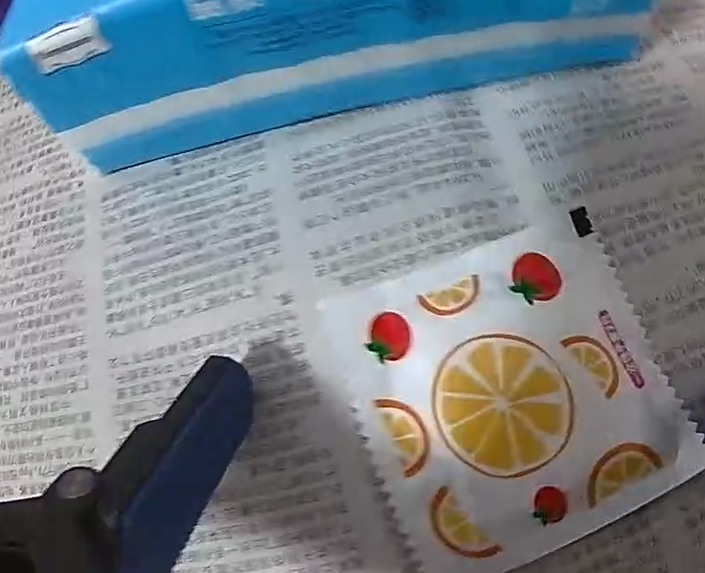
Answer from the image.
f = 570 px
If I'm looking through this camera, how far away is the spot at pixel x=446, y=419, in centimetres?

11.2 cm

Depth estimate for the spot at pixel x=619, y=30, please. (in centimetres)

11.8 cm

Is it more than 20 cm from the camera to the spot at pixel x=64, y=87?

no

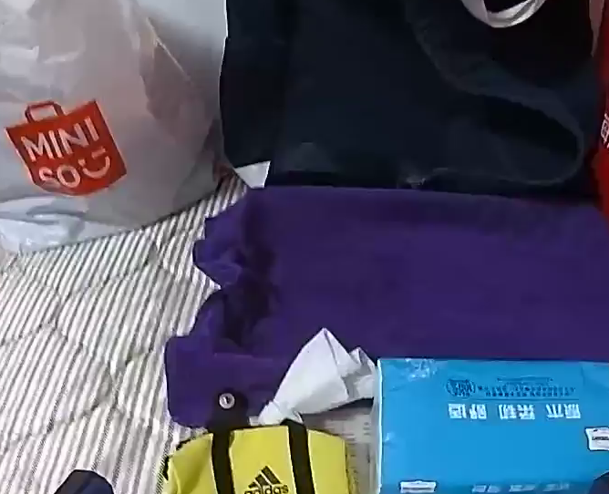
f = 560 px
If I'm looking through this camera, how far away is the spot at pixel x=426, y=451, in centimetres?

27.3 cm

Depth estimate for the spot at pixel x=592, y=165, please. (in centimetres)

52.9 cm

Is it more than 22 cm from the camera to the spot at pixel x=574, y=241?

yes

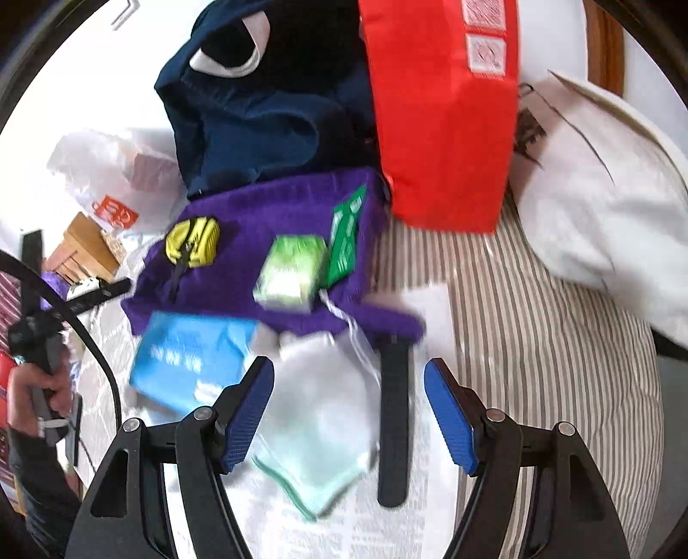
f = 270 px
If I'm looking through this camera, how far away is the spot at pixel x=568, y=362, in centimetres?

16.0 cm

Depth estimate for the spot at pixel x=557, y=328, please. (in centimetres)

17.8 cm

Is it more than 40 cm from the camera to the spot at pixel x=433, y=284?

no

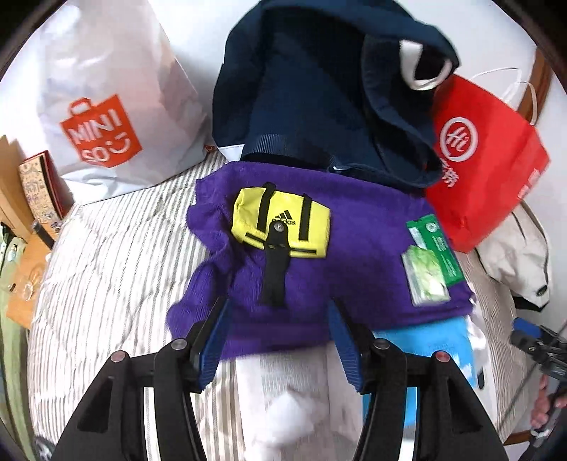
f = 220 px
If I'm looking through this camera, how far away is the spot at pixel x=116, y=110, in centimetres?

13.5 cm

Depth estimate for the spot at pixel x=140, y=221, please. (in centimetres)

23.3 cm

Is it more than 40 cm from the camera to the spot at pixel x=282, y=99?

no

